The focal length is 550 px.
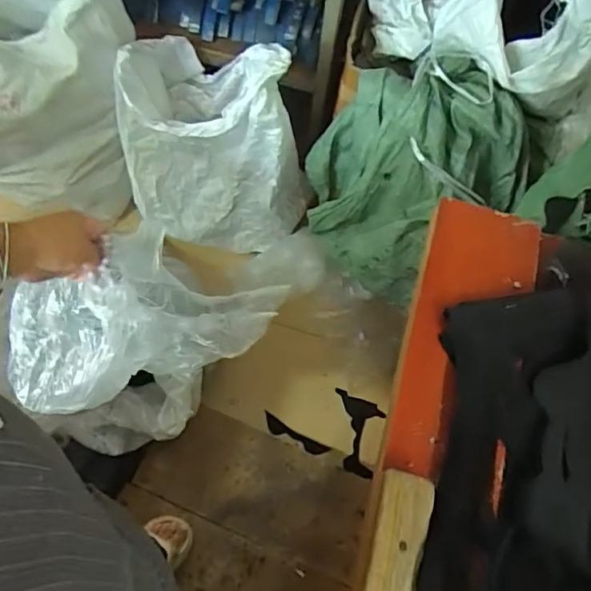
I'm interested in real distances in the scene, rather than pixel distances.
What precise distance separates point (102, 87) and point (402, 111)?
668 mm

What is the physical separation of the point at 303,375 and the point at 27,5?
1109 millimetres

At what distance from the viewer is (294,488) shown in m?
1.313

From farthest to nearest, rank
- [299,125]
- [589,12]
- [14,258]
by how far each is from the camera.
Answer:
[299,125] > [589,12] > [14,258]

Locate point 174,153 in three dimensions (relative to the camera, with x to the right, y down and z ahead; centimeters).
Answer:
(-30.8, -36.4, 140.2)

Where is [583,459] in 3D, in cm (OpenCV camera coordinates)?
(25.5, 14.5, 48.6)

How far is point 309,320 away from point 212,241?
0.363 m

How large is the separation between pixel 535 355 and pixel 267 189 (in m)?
1.032

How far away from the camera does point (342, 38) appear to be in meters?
1.462

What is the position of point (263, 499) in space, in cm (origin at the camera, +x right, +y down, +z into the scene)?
(-7.7, 48.3, 129.8)

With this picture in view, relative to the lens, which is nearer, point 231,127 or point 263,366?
point 231,127

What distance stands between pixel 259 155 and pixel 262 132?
0.268ft

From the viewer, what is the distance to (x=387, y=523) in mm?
415

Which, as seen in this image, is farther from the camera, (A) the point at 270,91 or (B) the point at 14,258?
(A) the point at 270,91

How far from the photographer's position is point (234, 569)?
123.0 centimetres

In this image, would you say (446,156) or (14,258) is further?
(446,156)

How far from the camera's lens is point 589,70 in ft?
3.812

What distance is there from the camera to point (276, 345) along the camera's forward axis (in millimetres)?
1580

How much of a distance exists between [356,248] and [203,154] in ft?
1.513

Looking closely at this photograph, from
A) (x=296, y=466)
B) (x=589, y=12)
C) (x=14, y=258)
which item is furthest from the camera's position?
(x=296, y=466)

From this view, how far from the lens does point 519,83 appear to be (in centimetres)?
112.5

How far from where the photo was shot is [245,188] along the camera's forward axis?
1478 millimetres

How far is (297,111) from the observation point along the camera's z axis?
4.834 ft
